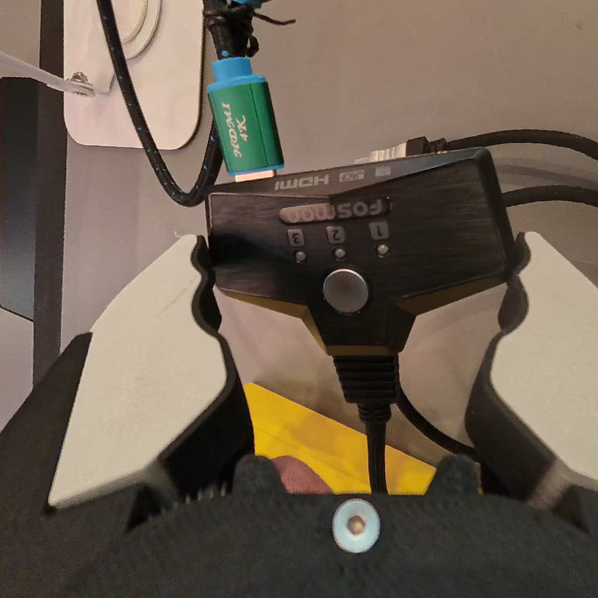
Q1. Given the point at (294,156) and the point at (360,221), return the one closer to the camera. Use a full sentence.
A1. In the comparison between the point at (294,156) and the point at (360,221), the closer to the camera is the point at (360,221).

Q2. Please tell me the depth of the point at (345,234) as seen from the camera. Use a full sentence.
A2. From the lens, the point at (345,234) is about 11.2 cm away.

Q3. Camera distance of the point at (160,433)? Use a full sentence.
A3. Seen from the camera, the point at (160,433) lies at a depth of 7.1 cm.

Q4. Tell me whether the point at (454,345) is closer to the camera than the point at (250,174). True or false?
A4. false

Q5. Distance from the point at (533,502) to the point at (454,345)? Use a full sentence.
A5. The vector from the point at (454,345) to the point at (533,502) has a length of 18.2 cm.

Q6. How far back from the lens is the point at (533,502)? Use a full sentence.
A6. The depth at the point at (533,502) is 6.2 cm.

